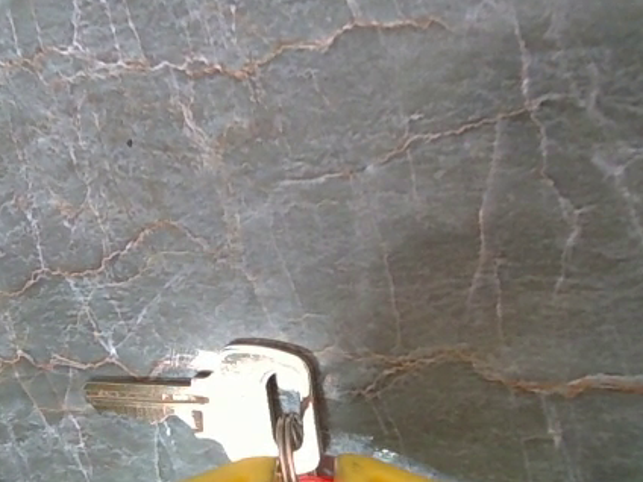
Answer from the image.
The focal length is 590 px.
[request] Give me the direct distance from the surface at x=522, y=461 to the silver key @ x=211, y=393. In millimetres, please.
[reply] 56
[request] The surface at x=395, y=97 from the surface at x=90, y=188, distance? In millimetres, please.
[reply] 60
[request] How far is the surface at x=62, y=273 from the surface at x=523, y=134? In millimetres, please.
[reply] 90
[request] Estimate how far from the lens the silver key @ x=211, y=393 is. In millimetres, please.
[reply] 111
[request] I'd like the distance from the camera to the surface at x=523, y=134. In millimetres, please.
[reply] 83
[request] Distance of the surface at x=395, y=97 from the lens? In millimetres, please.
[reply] 88
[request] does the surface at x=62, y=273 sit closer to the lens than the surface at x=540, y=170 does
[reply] Nope
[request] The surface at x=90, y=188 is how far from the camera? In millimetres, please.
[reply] 111
